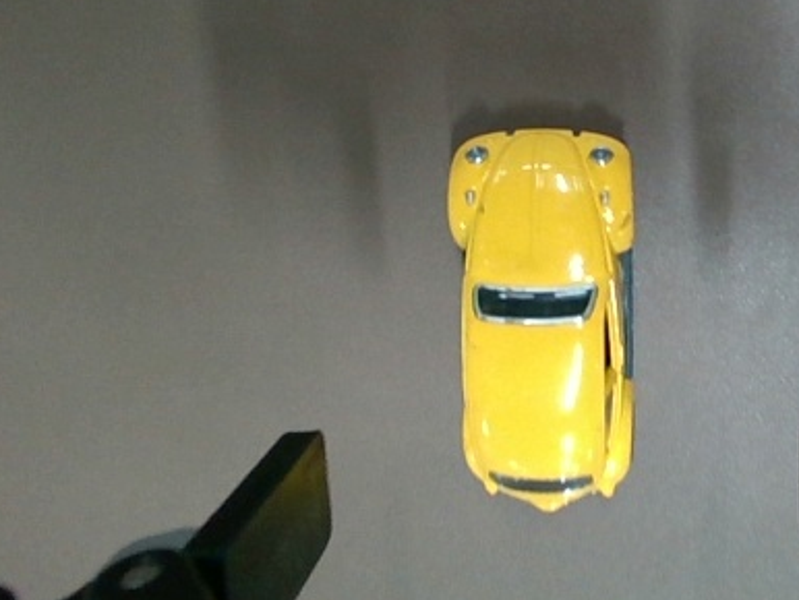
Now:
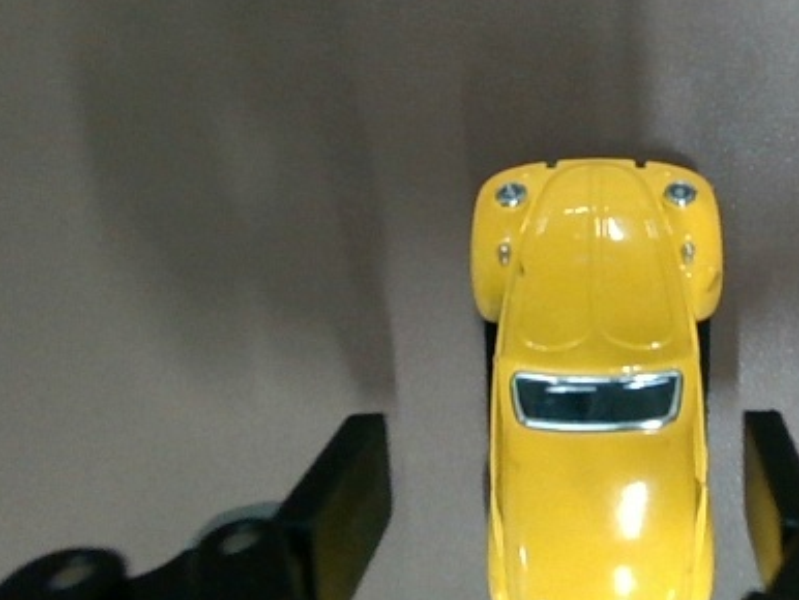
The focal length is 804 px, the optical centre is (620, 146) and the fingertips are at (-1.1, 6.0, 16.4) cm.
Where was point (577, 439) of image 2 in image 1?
[518, 331]
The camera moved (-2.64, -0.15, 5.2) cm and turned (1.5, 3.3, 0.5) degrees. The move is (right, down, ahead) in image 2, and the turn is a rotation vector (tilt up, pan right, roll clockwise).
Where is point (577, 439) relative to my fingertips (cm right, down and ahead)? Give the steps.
Same point in image 1: (518, 331)
Lens distortion: small
Corrected for the turn = (518, 331) rotated by (-1.5, -3.3, -0.5) degrees = (471, 356)
Parallax in x = 471 - 577 = -106 px
Pixels from centre = 471 - 620 = -149 px
Depth = (focal length · move right - pixels from centre · move ahead) / parallax = (804 · (-2.64) - (-149) · 5.2) / (-106) = (-2122.56 - (-774.8)) / (-106) = -1347.76 / (-106) = 12.7 cm
Right of the camera = (x - centre x) · depth / focal length = (577 - 620) · 12.7 / 804 = -0.7 cm
Down from the camera = (y - centre y) · depth / focal length = (439 - 146) · 12.7 / 804 = 4.6 cm
Offset = (right, down, depth) - fingertips = (-0.7, 4.6, 12.7) - (-1.1, 6.0, 16.4) = (0.4, -1.4, -3.7) cm
Between the fingers? maybe
